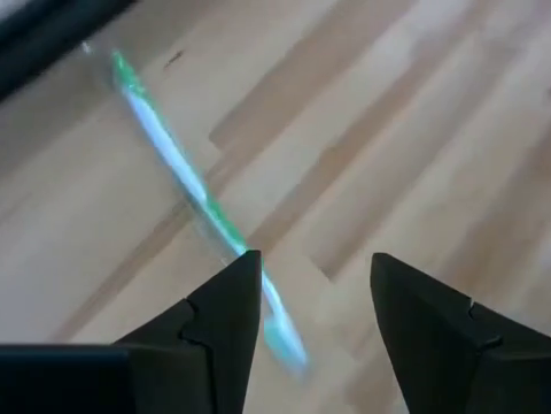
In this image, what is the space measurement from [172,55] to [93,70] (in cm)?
3.6

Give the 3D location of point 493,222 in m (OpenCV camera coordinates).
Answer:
(0.151, 0.011, 0.253)

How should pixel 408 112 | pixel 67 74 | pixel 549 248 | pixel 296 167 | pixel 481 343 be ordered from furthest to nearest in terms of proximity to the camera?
pixel 549 248 → pixel 408 112 → pixel 296 167 → pixel 67 74 → pixel 481 343

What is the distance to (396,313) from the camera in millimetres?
87

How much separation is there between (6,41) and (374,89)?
0.584 feet

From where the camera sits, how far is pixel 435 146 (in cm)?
23.4

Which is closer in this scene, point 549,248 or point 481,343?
point 481,343

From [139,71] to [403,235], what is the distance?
17.1cm

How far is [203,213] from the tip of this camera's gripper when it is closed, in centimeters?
9.1

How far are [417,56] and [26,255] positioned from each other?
0.23m

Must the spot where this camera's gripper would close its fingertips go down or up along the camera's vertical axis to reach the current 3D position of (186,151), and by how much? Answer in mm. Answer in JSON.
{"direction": "up", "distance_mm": 47}

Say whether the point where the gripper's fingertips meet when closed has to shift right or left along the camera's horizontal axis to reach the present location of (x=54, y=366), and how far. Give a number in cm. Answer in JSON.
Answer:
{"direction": "left", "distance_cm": 3.3}

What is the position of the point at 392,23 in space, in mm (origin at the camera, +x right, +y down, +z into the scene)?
(70, -109, 220)

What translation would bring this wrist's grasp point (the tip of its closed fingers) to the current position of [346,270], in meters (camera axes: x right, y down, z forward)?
(0.028, 0.017, 0.104)

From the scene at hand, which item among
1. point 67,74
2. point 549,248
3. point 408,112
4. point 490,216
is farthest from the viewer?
point 549,248

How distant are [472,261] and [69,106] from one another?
0.25m

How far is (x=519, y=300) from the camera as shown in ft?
0.86

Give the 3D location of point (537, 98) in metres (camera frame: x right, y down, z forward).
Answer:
(0.192, -0.079, 0.265)

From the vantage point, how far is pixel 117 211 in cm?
17.1

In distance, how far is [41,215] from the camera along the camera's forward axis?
0.16m

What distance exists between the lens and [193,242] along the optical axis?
183mm

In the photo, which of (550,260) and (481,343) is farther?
(550,260)

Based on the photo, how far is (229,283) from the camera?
8.2 centimetres

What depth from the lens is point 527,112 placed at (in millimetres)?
261

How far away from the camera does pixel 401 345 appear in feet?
0.28

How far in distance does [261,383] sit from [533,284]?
0.21 m

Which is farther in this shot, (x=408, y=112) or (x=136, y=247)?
(x=408, y=112)
